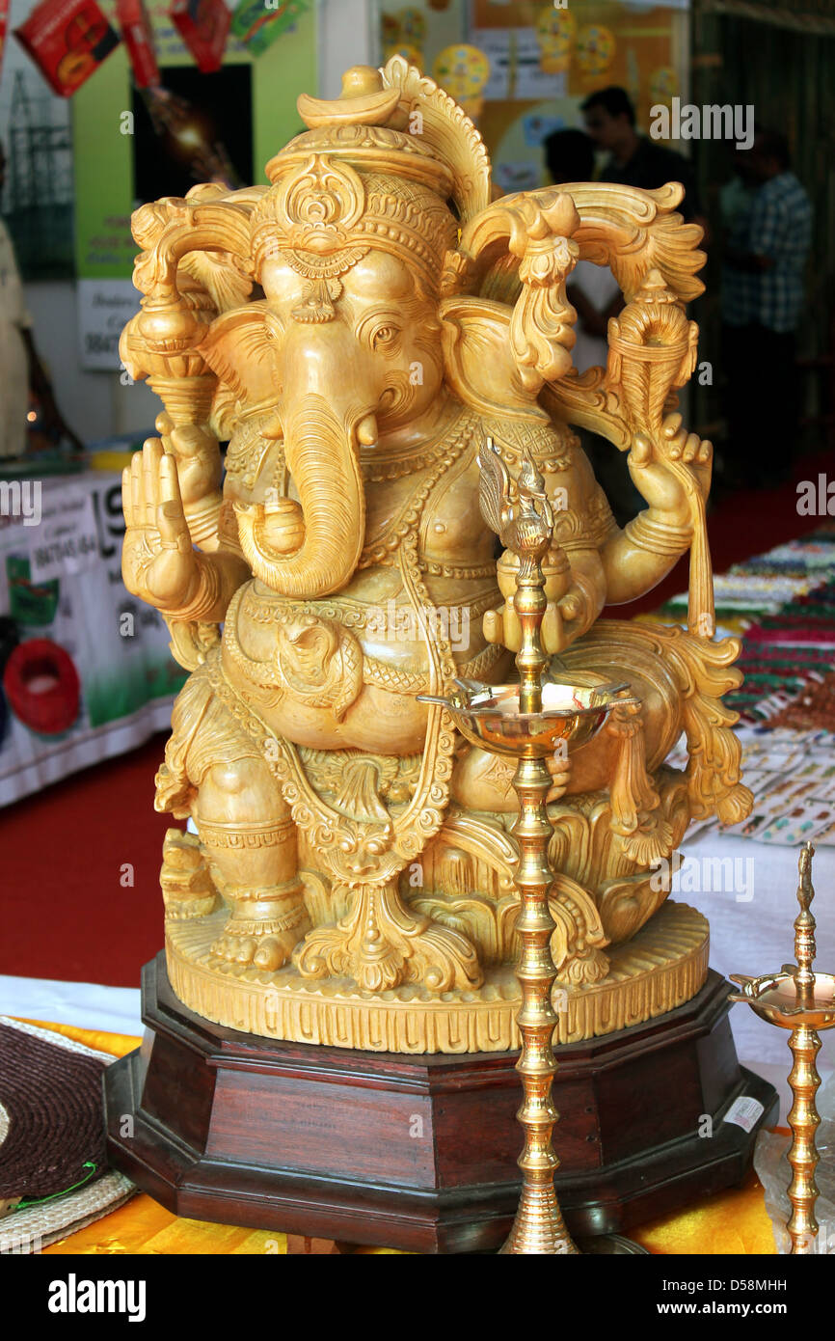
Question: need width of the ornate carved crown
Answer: around 0.17 m

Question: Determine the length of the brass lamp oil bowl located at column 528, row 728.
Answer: around 0.14 m

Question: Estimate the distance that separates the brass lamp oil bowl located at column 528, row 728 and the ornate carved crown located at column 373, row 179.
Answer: around 0.48 m

